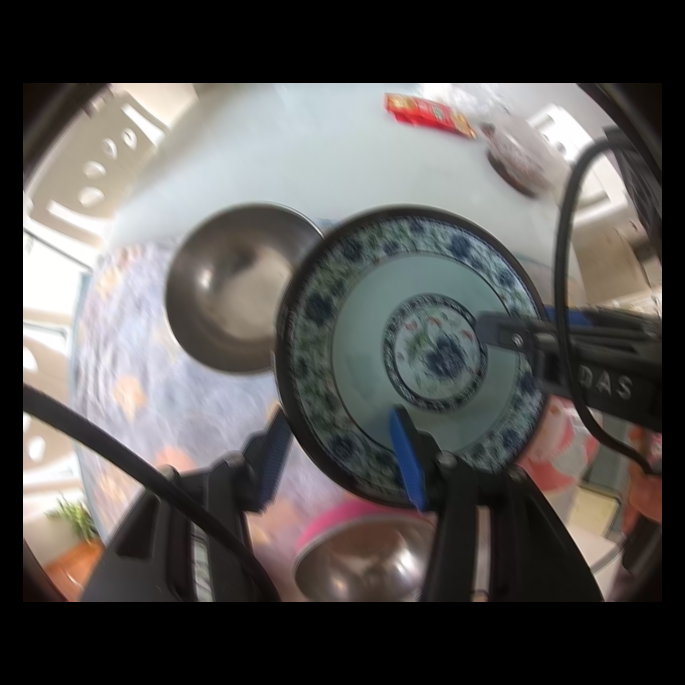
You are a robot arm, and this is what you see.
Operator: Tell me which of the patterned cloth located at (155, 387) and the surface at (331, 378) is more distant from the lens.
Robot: The patterned cloth located at (155, 387).
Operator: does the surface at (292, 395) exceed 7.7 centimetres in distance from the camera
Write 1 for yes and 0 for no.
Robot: 1
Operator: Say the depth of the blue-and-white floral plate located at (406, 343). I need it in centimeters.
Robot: Approximately 14.7 centimetres.
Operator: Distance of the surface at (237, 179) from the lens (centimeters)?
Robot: Approximately 20.0 centimetres.
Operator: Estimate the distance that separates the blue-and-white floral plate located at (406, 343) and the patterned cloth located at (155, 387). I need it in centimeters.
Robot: Approximately 23.4 centimetres.
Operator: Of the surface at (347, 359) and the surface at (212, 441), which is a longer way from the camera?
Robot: The surface at (212, 441).
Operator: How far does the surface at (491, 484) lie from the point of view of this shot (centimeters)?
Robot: Approximately 7.0 centimetres.
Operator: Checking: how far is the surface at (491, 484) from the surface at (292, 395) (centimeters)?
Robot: Approximately 10.5 centimetres.
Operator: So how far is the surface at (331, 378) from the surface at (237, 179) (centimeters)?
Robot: Approximately 23.2 centimetres.
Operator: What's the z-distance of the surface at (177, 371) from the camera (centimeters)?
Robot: Approximately 19.6 centimetres.
